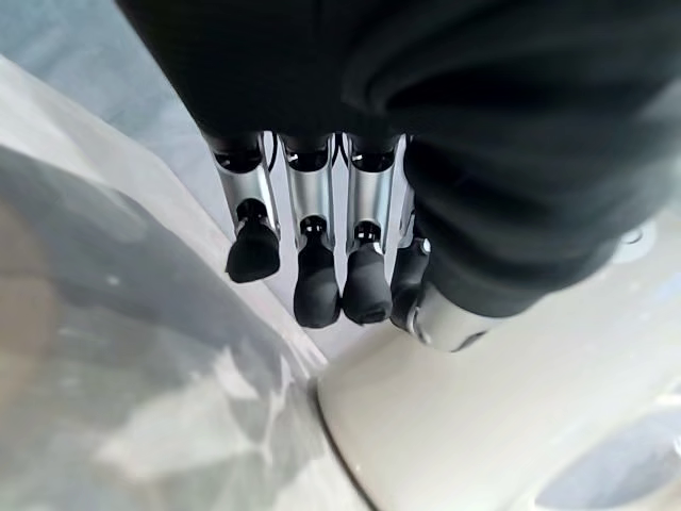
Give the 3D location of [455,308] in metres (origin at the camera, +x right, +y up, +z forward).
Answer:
(0.029, -0.009, 0.090)

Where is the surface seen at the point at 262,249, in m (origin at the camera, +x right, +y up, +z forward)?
(-0.032, 0.009, 0.126)

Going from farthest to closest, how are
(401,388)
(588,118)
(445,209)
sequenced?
(401,388)
(445,209)
(588,118)

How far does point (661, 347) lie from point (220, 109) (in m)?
0.16

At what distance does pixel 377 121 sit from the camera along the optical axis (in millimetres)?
71

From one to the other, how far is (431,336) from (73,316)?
9.1 centimetres

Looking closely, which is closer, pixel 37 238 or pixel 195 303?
pixel 37 238

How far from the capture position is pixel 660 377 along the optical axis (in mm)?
116

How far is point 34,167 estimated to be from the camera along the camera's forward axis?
0.07 m

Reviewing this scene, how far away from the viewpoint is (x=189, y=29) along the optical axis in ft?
0.20

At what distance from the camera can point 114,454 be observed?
0.212 ft

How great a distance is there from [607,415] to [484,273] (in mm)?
88

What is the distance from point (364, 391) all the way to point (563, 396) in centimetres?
7.6

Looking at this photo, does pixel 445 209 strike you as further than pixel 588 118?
Yes

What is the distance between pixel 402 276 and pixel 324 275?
0.101 ft

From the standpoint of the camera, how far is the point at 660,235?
0.390ft

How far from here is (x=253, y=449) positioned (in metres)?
0.08

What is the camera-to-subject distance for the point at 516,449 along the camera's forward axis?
115mm

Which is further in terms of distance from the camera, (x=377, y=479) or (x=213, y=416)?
(x=377, y=479)

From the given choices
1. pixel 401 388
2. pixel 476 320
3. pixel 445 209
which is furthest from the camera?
pixel 401 388

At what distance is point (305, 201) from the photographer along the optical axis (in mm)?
137

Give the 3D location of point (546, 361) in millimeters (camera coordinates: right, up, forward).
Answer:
(70, -31, 117)

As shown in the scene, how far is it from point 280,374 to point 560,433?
0.328 ft
